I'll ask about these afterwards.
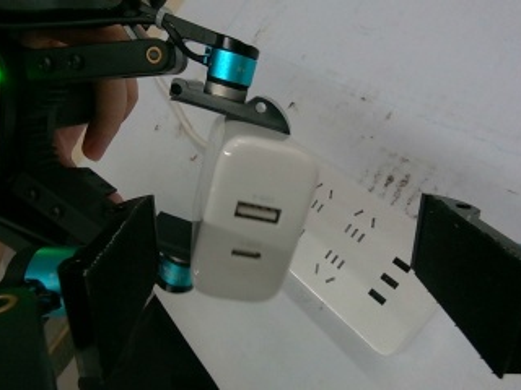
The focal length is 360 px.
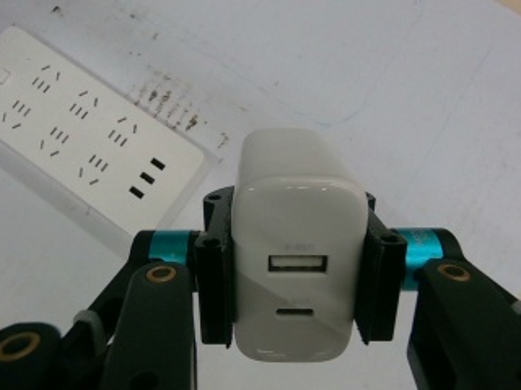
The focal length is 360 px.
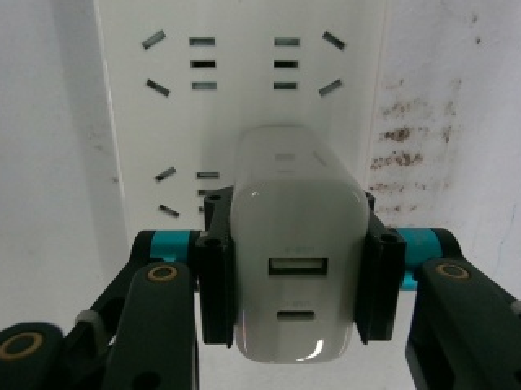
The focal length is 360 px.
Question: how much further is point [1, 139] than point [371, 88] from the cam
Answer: 2.4 cm

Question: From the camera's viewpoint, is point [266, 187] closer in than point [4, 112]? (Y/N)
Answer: Y

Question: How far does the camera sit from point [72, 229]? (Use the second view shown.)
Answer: 29.9 cm

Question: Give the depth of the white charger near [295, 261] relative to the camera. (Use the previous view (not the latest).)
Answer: 8.6 cm

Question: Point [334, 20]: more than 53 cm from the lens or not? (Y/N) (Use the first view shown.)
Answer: N

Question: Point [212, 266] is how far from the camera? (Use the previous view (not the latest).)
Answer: 7.9 cm

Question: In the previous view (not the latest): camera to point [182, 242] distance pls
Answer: 8.6 cm

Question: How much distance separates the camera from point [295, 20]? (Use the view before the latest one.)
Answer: 33.7 cm

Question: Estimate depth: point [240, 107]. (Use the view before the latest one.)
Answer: 32.0 cm

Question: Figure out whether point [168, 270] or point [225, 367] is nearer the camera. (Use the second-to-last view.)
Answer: point [168, 270]

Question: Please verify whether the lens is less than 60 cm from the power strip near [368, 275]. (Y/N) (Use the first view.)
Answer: Y

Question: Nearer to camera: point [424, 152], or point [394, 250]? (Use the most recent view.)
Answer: point [394, 250]

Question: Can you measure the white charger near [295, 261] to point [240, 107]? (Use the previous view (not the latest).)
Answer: 25.4 cm

